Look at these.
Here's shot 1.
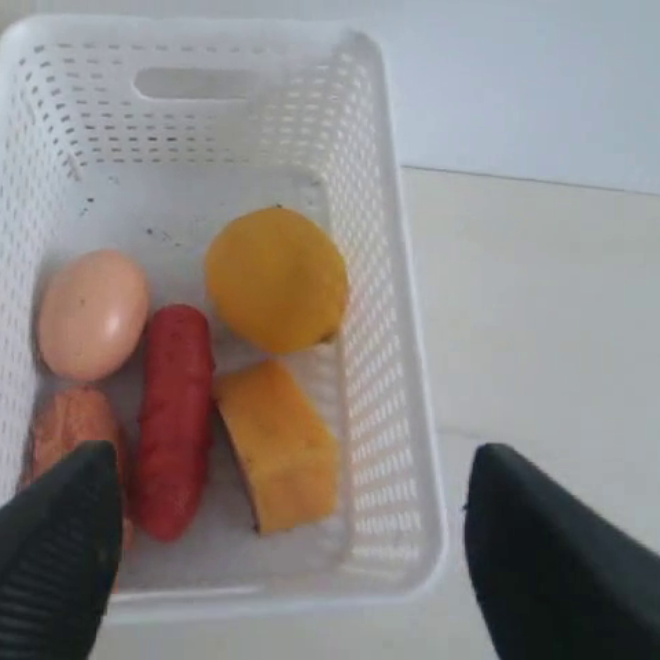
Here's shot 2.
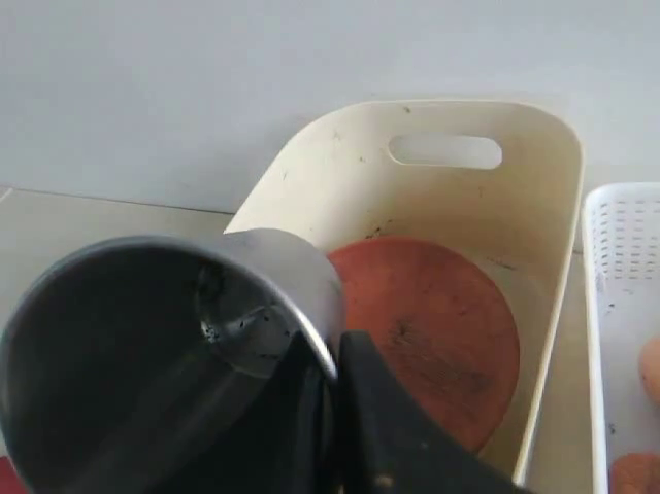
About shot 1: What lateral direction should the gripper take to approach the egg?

left

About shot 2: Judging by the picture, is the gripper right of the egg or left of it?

left

